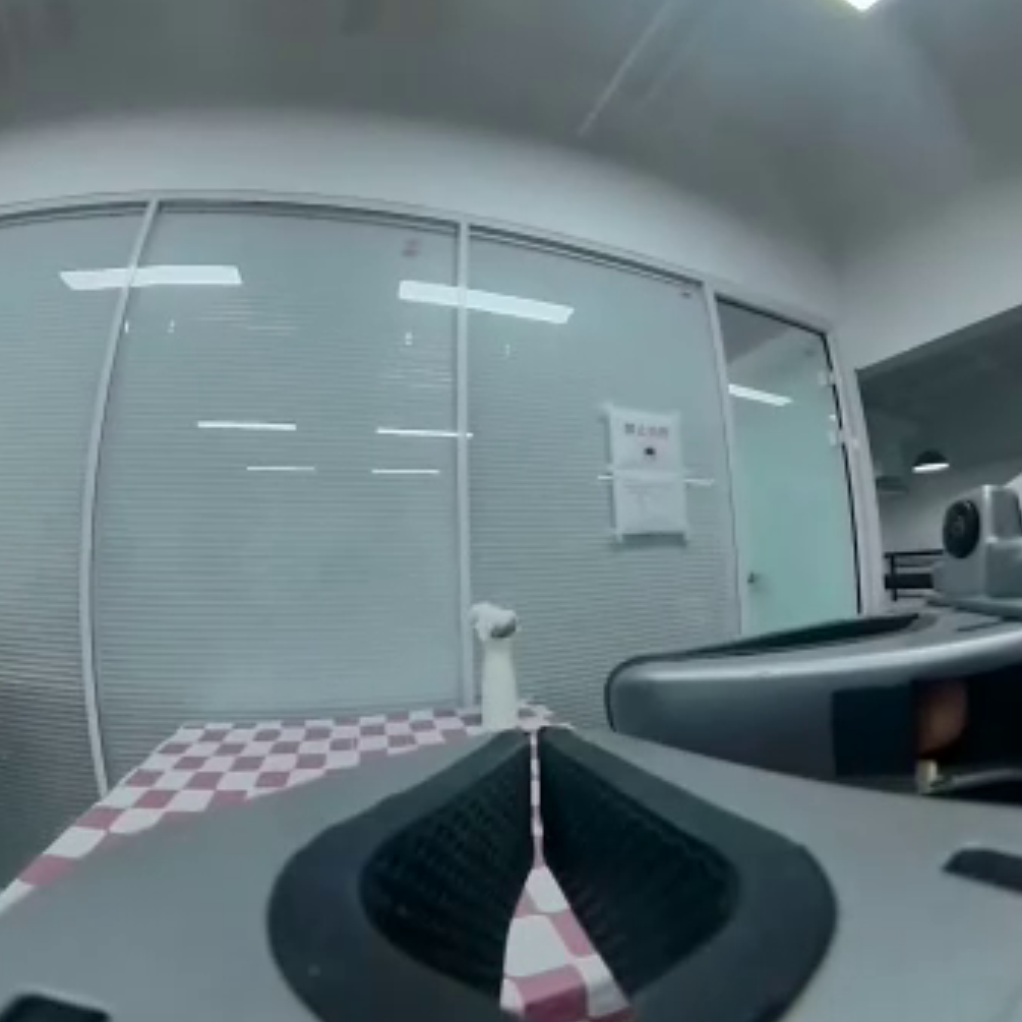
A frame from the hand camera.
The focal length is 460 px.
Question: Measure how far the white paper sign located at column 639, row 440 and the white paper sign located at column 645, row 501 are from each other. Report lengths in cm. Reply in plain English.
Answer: Measured point to point, the white paper sign located at column 639, row 440 and the white paper sign located at column 645, row 501 are 22.6 cm apart.

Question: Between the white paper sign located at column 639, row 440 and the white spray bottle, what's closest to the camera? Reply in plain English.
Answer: Between the white paper sign located at column 639, row 440 and the white spray bottle, the one that comes first in depth is the white spray bottle.

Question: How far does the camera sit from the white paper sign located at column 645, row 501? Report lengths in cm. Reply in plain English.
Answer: The white paper sign located at column 645, row 501 is at a depth of 161.3 cm.

